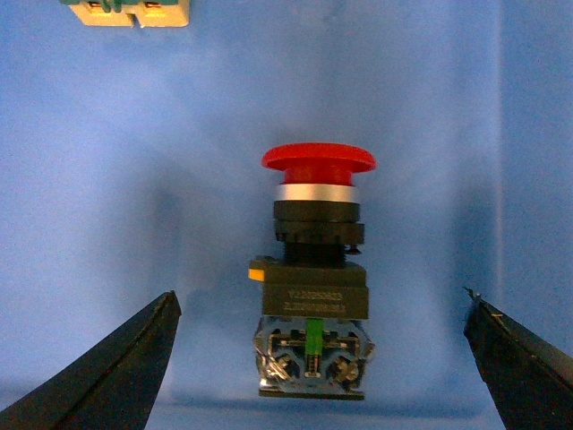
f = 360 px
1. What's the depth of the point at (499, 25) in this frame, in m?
0.139
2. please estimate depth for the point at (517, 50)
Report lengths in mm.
138
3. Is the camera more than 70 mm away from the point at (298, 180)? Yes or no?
Yes.
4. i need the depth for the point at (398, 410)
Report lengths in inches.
4.9
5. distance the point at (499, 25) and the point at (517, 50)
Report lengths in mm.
12
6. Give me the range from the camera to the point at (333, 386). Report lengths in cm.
9.8
